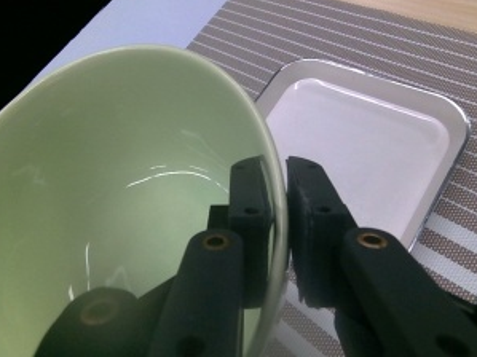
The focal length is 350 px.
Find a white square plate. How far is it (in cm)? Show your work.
Location: (359, 144)
Edges: (264, 93), (443, 181)
Apparent span = sqrt((443 - 264)**2 + (181 - 93)**2) = 199 px
True span ~ 15.6 cm
Distance from the camera = focal length * true span / apparent span = 350 * 15.6 / 199 = 27.4 cm
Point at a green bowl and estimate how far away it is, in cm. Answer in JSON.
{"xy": [88, 206], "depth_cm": 13.9}
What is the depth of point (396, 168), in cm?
24.2
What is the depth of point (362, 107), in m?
0.272
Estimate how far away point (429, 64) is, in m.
0.273
